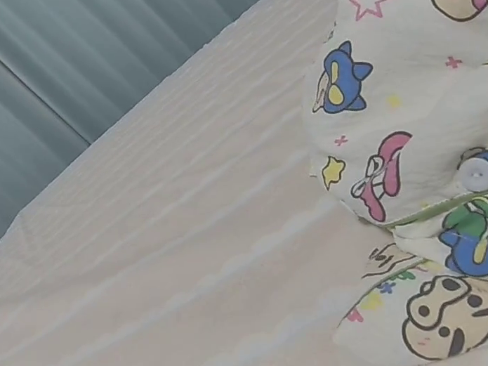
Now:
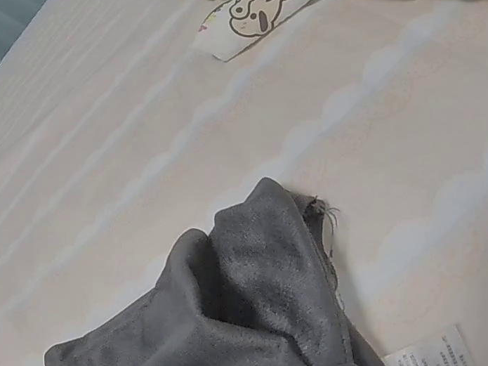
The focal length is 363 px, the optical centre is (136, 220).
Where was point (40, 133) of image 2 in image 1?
[99, 292]
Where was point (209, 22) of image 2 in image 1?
[368, 307]
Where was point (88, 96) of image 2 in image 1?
[164, 283]
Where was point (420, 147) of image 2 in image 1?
out of view
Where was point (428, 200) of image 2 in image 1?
out of view
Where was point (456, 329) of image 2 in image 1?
out of view
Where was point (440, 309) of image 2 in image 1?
out of view
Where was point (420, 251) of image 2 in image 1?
out of view
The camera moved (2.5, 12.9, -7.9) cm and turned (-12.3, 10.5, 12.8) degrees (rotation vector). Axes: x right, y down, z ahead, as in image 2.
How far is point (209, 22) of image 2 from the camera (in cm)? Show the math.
Same point in image 1: (368, 307)
Lens distortion: too large to triangulate
Depth ≈ 24.1 cm
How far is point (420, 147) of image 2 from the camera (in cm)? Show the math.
Same point in image 1: out of view, so can't triangulate
Depth ≈ 13.0 cm
